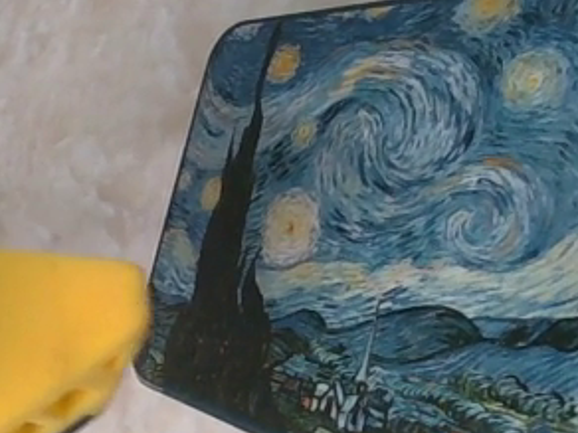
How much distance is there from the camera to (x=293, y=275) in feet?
0.745

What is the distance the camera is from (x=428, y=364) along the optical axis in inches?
7.48

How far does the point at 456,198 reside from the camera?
19.8cm

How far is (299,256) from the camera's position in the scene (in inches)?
8.94

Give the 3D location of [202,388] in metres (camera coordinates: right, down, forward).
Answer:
(-0.027, 0.054, 0.239)

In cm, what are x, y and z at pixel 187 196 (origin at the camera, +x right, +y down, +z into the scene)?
(-3.5, -0.7, 27.0)

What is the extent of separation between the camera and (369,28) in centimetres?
23.2

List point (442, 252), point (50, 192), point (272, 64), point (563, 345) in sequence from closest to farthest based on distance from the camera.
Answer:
point (563, 345) → point (442, 252) → point (272, 64) → point (50, 192)

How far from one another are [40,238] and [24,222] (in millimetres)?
28

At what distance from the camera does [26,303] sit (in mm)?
162

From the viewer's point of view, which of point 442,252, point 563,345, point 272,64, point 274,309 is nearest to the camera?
point 563,345

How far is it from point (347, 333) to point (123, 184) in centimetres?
25.6

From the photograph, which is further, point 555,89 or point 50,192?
point 50,192

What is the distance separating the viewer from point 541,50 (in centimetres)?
19.4

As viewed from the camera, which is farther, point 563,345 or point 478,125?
point 478,125

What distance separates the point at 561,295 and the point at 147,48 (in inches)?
13.13

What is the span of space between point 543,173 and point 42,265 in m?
0.113

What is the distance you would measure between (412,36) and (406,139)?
0.029 meters

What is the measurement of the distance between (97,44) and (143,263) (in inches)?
6.60

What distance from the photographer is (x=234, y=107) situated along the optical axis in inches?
10.43

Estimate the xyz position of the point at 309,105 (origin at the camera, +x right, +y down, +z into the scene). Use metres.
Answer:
(0.006, -0.033, 0.241)

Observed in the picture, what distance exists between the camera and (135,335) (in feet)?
0.508

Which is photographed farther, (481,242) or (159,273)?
(159,273)
